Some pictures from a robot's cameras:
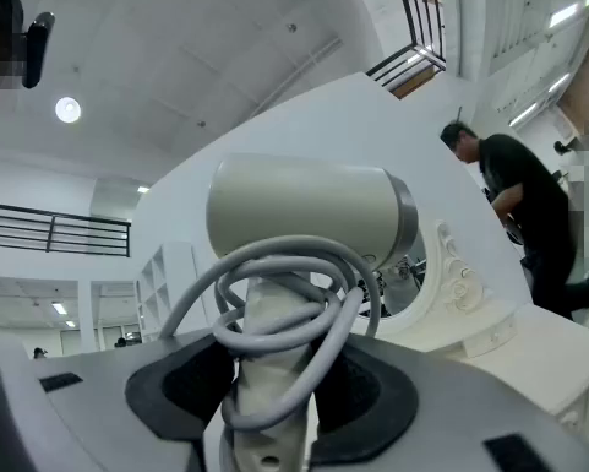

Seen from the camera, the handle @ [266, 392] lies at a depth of 0.074 meters.
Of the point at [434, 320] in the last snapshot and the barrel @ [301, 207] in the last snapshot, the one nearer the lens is the barrel @ [301, 207] in the last snapshot.
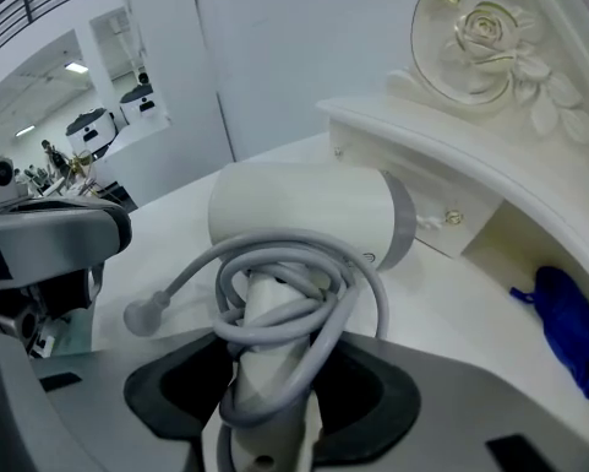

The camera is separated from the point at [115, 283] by 0.141 meters.
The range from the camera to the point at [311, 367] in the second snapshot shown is 0.063 meters.
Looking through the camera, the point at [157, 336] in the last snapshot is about 0.112 meters away.
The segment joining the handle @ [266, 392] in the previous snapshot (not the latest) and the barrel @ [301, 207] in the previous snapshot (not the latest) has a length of 0.097 meters.
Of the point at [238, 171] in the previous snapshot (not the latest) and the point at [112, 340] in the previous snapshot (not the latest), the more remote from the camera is the point at [112, 340] in the previous snapshot (not the latest).
